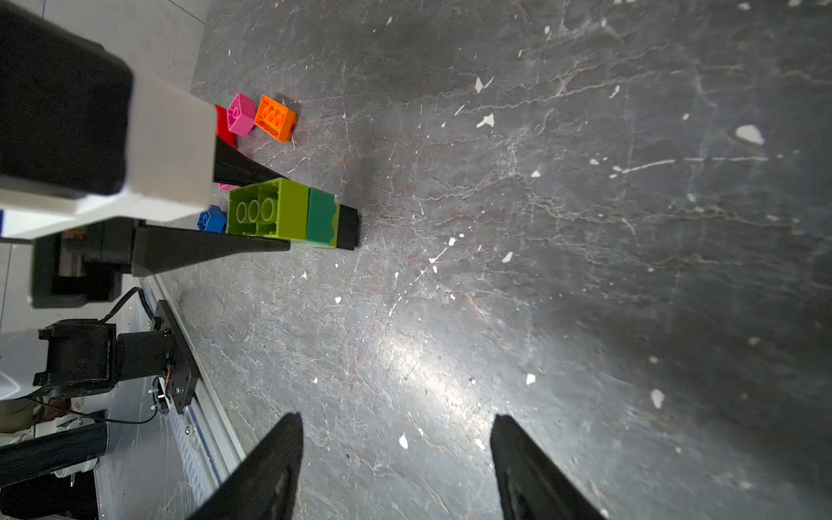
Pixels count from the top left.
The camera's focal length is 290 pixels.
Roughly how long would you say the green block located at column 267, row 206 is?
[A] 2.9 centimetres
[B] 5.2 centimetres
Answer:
B
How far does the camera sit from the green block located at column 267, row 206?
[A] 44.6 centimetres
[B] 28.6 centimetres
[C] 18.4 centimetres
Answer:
C
